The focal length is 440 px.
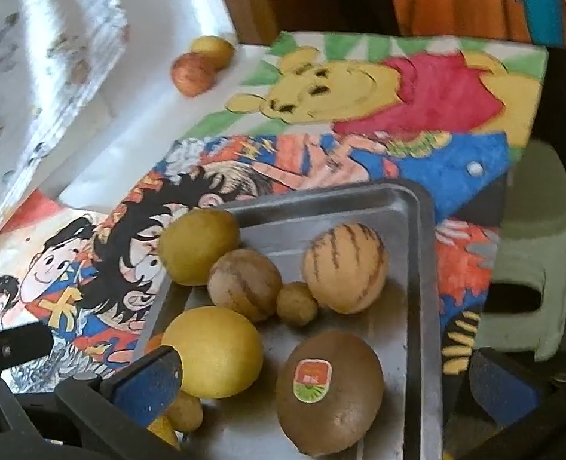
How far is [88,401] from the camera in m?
0.08

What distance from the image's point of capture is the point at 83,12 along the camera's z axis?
476 mm

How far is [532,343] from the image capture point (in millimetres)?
742

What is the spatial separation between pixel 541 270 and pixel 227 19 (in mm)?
639

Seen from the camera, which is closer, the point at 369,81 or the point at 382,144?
the point at 382,144

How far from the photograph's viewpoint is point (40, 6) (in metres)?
0.42

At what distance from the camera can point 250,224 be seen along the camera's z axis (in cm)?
36.6

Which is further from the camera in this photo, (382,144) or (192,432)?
(382,144)

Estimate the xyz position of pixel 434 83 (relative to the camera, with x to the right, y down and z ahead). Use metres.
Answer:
(0.160, -0.159, 0.444)

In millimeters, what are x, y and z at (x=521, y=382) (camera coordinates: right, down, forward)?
(54, 35, 87)

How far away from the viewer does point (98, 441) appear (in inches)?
2.58

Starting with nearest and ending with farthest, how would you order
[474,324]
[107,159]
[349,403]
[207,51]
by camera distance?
[349,403]
[474,324]
[107,159]
[207,51]

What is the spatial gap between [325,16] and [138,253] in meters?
0.55

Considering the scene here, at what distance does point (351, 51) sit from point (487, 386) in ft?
1.71

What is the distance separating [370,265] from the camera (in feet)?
0.81

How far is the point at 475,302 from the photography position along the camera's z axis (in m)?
0.25

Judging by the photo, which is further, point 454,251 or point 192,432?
point 454,251

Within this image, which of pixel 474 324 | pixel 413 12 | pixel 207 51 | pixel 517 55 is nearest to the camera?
pixel 474 324

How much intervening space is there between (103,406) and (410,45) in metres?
0.55

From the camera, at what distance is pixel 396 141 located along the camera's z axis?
1.146 feet

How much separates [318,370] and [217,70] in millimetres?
541

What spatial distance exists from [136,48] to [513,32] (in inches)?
23.94

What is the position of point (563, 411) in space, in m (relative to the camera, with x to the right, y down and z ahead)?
(0.051, 0.033, 0.065)
